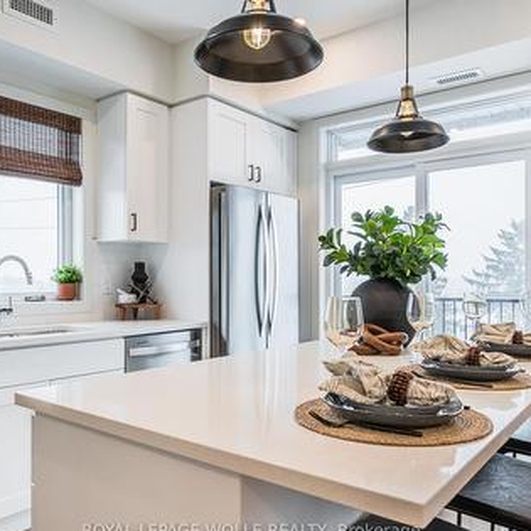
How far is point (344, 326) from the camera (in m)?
1.435
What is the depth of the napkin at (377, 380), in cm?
96.0
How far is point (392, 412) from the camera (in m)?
0.901
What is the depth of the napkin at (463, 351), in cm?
148.4
